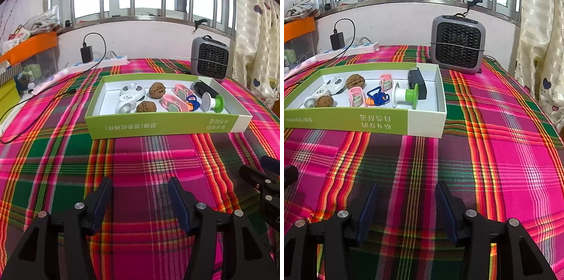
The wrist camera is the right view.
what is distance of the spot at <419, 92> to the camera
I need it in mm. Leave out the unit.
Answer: 204
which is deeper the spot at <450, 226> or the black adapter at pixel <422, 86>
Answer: black adapter at pixel <422, 86>
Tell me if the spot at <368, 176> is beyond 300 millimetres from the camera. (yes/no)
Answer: No.
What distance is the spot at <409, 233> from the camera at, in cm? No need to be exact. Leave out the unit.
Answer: 10
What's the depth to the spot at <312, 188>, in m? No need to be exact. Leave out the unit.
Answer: 0.11
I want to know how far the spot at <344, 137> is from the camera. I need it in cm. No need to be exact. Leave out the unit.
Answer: 16
